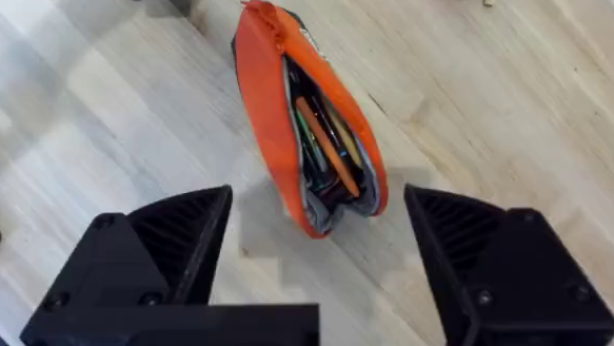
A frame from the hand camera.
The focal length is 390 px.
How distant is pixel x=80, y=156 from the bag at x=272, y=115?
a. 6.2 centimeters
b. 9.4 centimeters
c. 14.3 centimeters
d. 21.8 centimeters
d. 21.8 centimeters
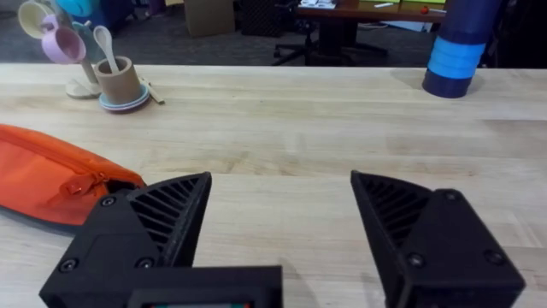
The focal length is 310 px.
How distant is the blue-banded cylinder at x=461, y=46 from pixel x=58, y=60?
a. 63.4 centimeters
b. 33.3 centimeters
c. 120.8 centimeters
a. 63.4 centimeters
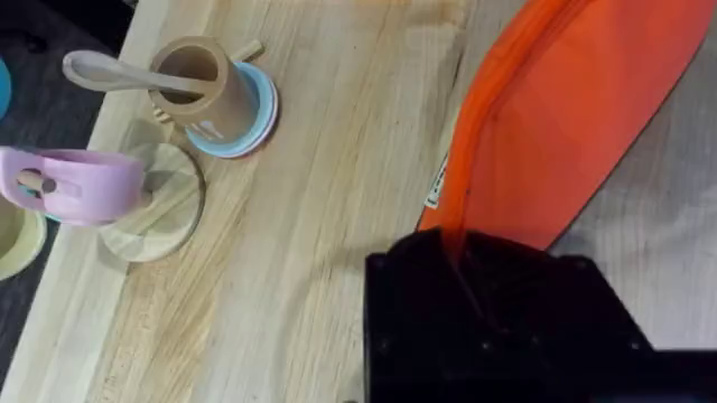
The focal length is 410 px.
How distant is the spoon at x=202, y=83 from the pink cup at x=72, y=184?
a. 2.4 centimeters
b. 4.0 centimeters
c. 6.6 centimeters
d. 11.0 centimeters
d. 11.0 centimeters
